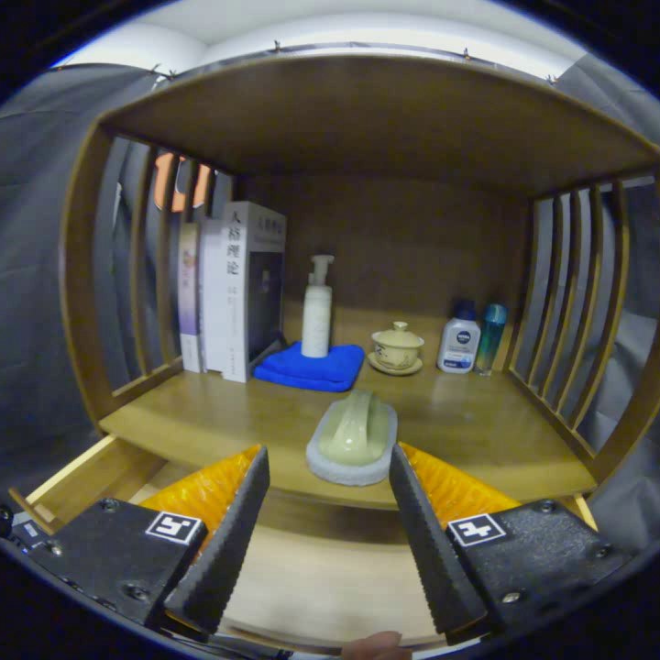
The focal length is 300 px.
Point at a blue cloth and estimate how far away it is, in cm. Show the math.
Position in the image: (326, 374)
Opposite edges: (260, 363), (359, 369)
Size in pixels = √((359 - 260)² + (369 - 363)²) = 99 px
True size ≈ 14.1 cm
Distance from the camera = focal length × true size / size in pixels = 300 × 14.1 / 99 = 42.7 cm
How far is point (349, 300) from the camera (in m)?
0.51
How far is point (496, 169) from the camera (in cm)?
30.6
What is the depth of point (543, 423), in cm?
29.4
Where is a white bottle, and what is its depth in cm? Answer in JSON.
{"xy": [318, 294], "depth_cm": 47.3}
